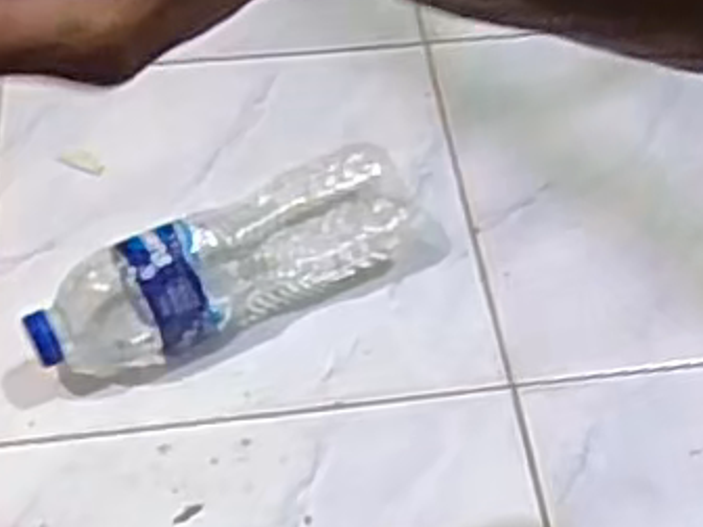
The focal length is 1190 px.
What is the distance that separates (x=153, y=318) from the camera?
67.0 cm

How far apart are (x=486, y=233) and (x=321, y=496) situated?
206 mm

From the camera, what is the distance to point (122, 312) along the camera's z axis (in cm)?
67.1

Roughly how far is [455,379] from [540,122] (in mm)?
189

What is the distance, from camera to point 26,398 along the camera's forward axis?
674 millimetres

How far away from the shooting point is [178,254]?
2.181 feet

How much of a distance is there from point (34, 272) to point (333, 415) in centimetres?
20.5

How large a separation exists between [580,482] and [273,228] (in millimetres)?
232

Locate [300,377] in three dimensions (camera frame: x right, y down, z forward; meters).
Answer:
(-0.029, 0.065, 0.683)

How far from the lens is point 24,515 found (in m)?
0.631

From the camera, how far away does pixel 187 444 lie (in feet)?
2.145

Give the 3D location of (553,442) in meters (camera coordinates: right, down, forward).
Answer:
(0.112, 0.099, 0.651)

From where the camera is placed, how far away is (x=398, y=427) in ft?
2.172

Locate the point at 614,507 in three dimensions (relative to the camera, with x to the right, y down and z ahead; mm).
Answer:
(141, 130, 628)

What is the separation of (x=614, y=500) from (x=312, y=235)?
236 millimetres

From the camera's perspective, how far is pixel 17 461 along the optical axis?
0.651 meters

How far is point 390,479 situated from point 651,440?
147 millimetres

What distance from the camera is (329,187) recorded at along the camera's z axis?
2.356 ft
